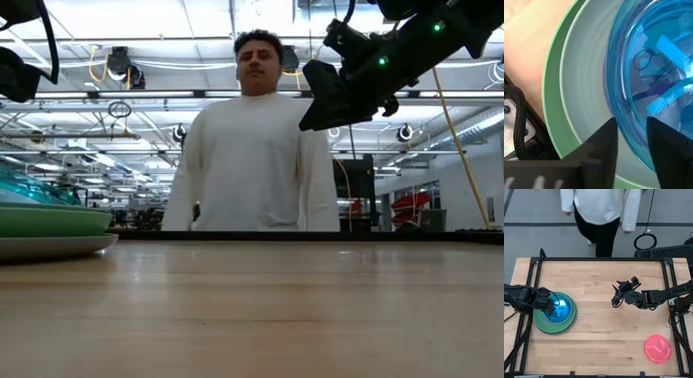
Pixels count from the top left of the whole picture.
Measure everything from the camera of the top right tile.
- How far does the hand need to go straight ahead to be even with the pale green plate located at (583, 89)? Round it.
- 7 centimeters
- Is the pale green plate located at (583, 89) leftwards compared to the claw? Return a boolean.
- True
